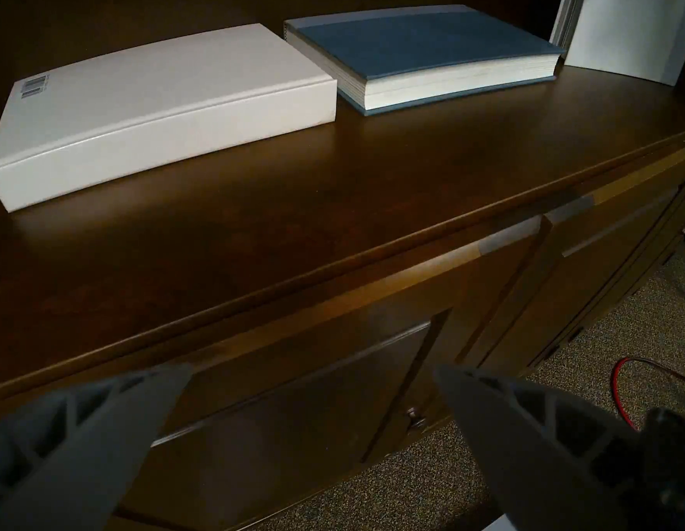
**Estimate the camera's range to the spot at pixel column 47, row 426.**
About 62 millimeters

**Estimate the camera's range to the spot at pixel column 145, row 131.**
About 218 millimeters

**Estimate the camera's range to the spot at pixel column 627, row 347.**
About 1075 millimeters

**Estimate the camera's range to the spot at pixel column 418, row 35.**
About 341 millimeters

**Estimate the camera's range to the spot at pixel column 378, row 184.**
About 240 millimeters

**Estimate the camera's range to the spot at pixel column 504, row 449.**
About 79 millimeters

